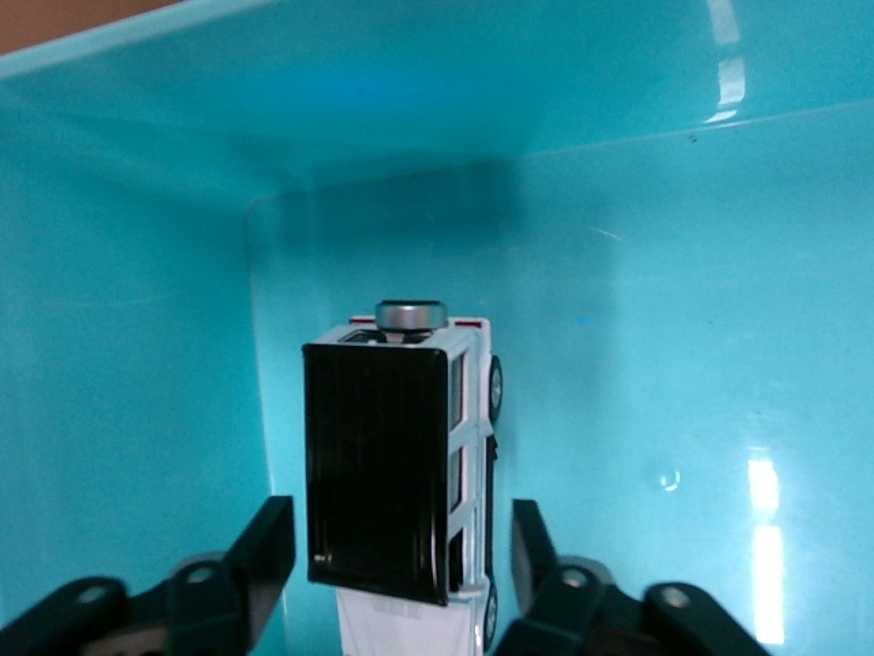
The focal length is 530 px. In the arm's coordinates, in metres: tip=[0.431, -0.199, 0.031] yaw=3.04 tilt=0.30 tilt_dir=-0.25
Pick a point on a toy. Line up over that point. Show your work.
Toy: at (404, 381)
Spot straight below the gripper: (405, 522)
Gap right in the image ≈ 0.011 m
Gap up in the image ≈ 0.049 m
Image right, in the arm's axes = (cos(yaw), sin(yaw)) = (cos(3.04), sin(3.04)) = (-0.995, 0.101)
Image up, in the arm's axes = (-sin(yaw), cos(yaw)) = (-0.101, -0.995)
Move = gap right * image right + gap up * image up = 0.011 * (-0.995, 0.101) + 0.049 * (-0.101, -0.995) = (-0.016, -0.048) m
New position = tip + move = (0.431, -0.199) + (-0.016, -0.048) = (0.415, -0.247) m
Distance to move = sqrt((-0.016)^2 + (-0.048)^2) = 0.051 m
Lined up before moving (within 0.02 m)? 0.051 >= 0.02, so no
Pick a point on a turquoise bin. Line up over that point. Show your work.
Turquoise bin: at (632, 181)
Spot straight below the gripper: (405, 522)
Gap right in the image ≈ 0.068 m
Gap up in the image ≈ 0.105 m
Image right, in the arm's axes = (cos(yaw), sin(yaw)) = (cos(3.04), sin(3.04)) = (-0.995, 0.101)
Image up, in the arm's axes = (-sin(yaw), cos(yaw)) = (-0.101, -0.995)
Move = gap right * image right + gap up * image up = 0.068 * (-0.995, 0.101) + 0.105 * (-0.101, -0.995) = (-0.078, -0.098) m
New position = tip + move = (0.431, -0.199) + (-0.078, -0.098) = (0.353, -0.297) m
Distance to move = sqrt((-0.078)^2 + (-0.098)^2) = 0.125 m
Lined up before moving (within 0.02 m)? 0.125 >= 0.02, so no
